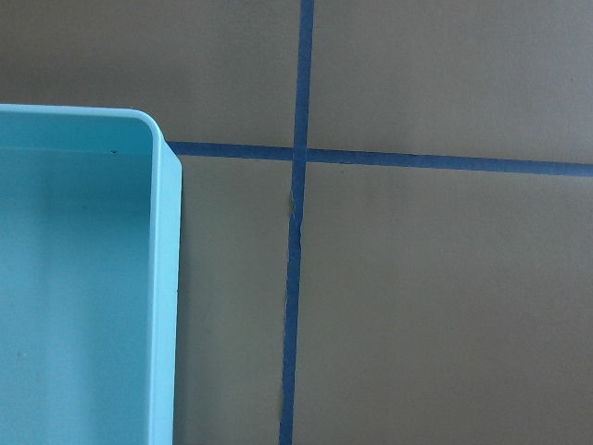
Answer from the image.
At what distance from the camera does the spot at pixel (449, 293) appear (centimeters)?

34.2 cm.

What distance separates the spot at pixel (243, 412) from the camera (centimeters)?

33.4 cm.

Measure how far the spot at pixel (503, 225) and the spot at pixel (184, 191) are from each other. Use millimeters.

253 mm.

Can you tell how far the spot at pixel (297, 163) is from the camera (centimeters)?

33.3 cm.

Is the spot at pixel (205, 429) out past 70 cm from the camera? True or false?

False.

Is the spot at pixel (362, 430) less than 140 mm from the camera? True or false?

False.

